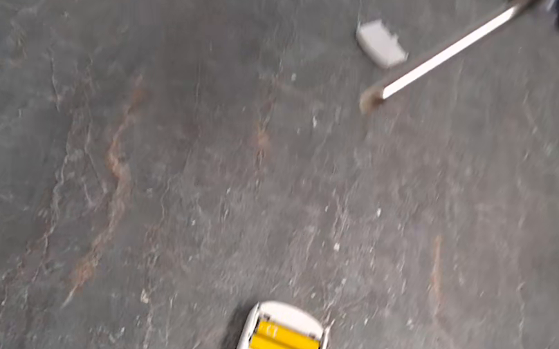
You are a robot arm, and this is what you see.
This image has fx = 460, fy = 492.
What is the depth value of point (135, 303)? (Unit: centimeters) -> 30.1 centimeters from the camera.
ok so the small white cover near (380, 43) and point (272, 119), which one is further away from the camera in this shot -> That's the small white cover near (380, 43).
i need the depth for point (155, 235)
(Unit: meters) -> About 0.329 meters from the camera.
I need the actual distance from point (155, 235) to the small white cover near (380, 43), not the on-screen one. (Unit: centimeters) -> I get 29.7 centimeters.
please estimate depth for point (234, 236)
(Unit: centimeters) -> Approximately 34.3 centimeters.
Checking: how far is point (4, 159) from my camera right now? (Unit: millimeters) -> It's about 332 millimeters away.
